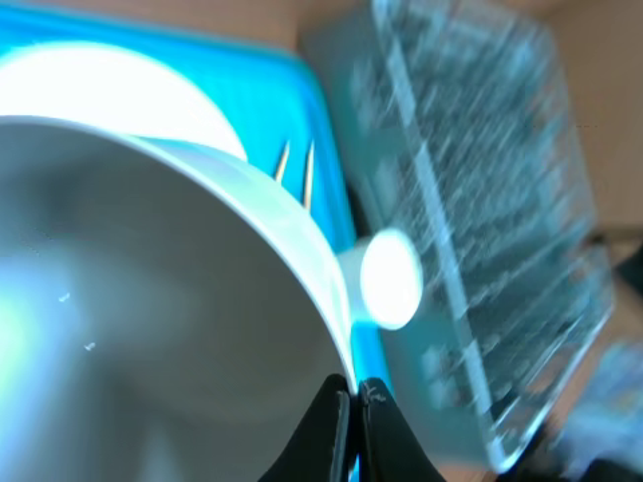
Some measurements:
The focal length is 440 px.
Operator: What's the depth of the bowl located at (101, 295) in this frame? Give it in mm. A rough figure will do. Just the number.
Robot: 146
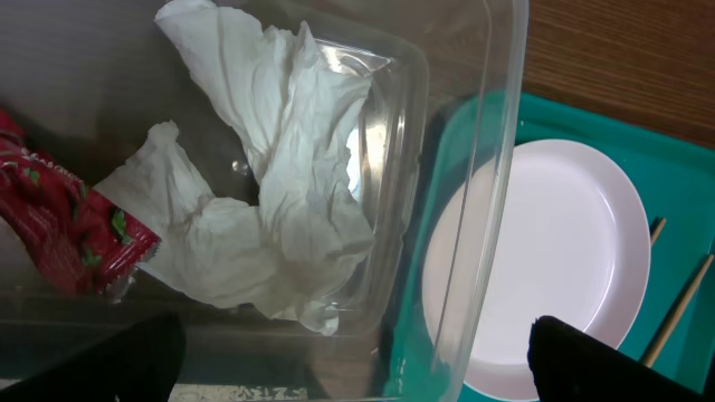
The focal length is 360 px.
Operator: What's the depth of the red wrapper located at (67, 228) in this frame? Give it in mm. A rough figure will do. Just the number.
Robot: 164
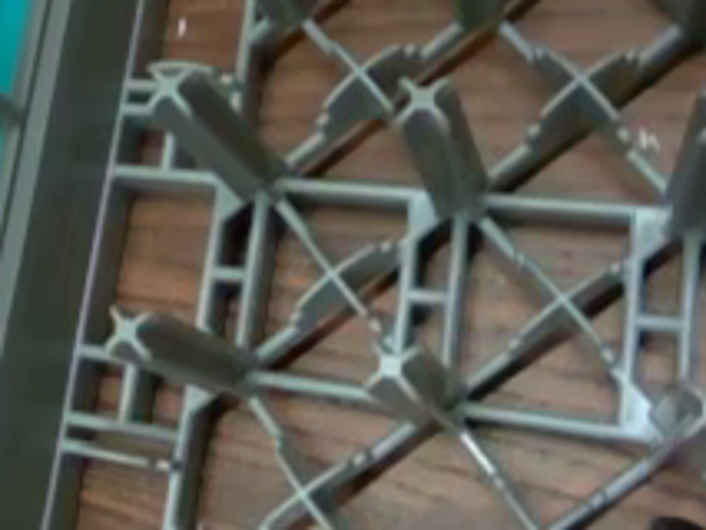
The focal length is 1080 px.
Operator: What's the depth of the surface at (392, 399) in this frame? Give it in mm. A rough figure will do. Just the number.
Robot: 262
